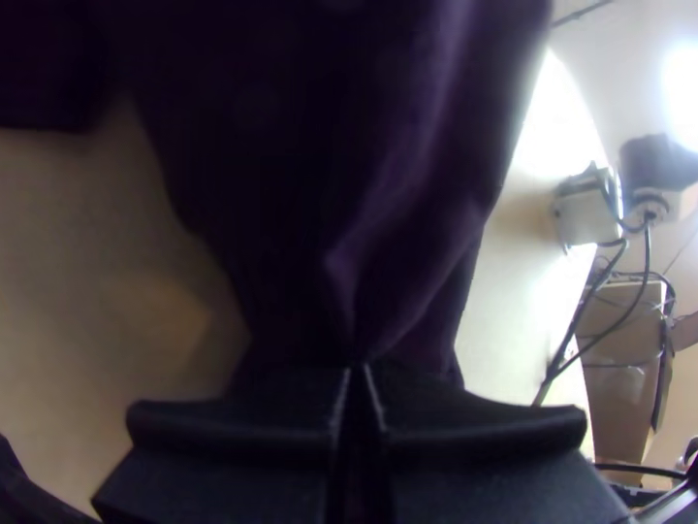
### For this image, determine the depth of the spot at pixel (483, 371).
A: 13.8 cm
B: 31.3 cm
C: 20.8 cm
C

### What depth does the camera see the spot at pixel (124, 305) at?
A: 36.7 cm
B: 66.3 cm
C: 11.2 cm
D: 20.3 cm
C

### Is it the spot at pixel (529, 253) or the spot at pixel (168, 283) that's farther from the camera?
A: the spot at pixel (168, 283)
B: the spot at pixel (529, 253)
B

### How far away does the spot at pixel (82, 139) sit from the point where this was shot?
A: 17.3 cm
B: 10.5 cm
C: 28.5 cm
B

